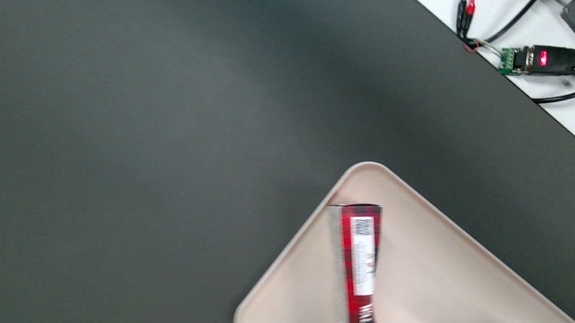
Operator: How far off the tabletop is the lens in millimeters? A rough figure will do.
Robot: It's 462mm up.
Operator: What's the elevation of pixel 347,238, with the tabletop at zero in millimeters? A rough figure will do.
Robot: Its height is 103mm.
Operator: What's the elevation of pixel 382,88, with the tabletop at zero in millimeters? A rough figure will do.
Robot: Its height is 0mm.
